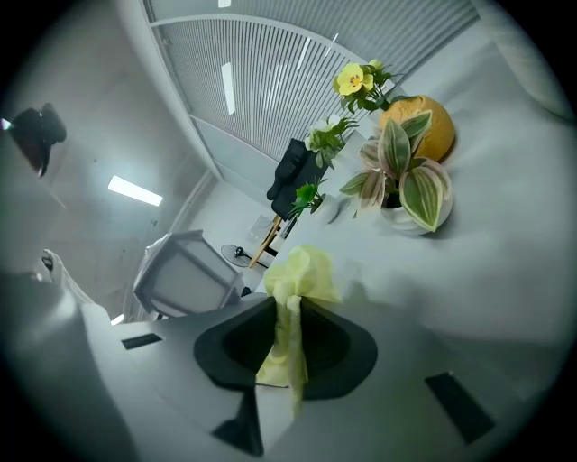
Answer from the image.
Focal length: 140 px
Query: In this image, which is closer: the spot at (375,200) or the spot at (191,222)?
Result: the spot at (375,200)
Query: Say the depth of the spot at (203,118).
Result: about 1173 millimetres
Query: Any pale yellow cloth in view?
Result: yep
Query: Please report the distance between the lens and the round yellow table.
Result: No round yellow table in view, so I can't say.
